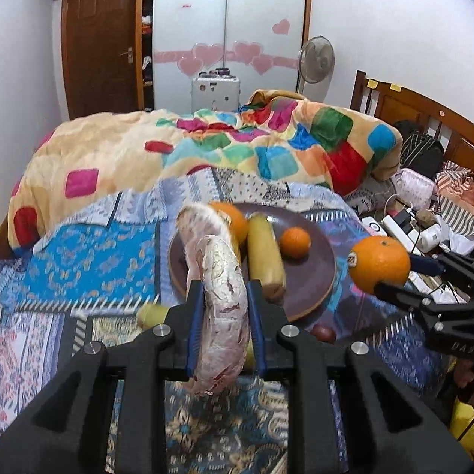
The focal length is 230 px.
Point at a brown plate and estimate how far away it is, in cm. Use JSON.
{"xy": [310, 277], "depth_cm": 24.7}
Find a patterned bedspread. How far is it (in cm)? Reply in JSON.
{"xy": [104, 253], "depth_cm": 27.5}
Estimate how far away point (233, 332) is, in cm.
10.3
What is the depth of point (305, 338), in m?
0.07
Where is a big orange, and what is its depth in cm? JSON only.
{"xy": [377, 258], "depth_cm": 15.9}
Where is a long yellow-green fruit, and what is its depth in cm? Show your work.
Pixel: (266, 268)
Edges: (248, 260), (280, 254)
Size in the image = √((280 - 248)² + (260 - 254)²) = 33 px
Physical size ≈ 3.4 cm
Distance from the camera = focal length × physical size / size in the image = 230 × 3.4 / 33 = 23.7 cm
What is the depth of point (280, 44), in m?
1.60
